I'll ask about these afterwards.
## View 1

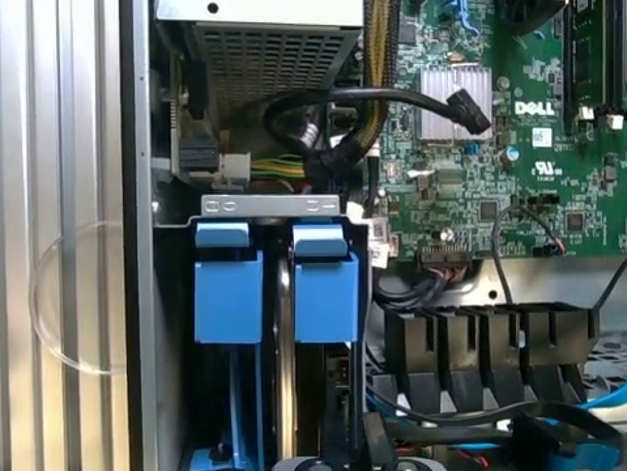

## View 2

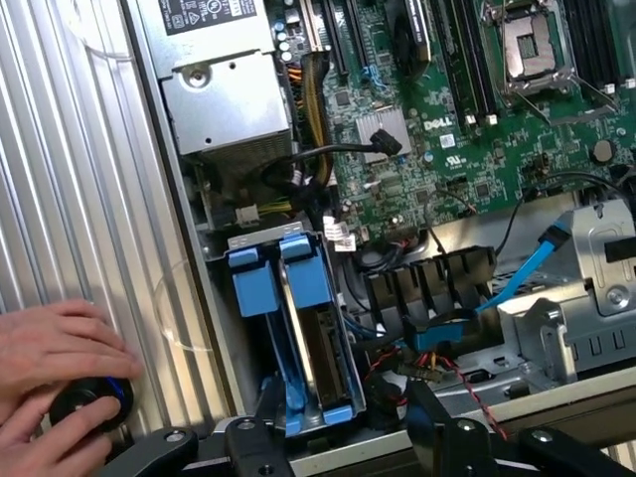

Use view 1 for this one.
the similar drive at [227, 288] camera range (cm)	16.2
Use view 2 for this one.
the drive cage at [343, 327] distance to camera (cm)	24.2
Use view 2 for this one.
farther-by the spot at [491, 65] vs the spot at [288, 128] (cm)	14.8
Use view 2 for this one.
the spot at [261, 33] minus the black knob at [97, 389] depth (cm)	-13.0
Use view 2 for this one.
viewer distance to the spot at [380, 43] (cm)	36.3
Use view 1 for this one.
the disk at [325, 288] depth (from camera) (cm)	16.0
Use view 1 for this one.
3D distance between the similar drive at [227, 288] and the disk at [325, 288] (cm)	3.1
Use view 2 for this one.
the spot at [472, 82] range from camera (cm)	35.1
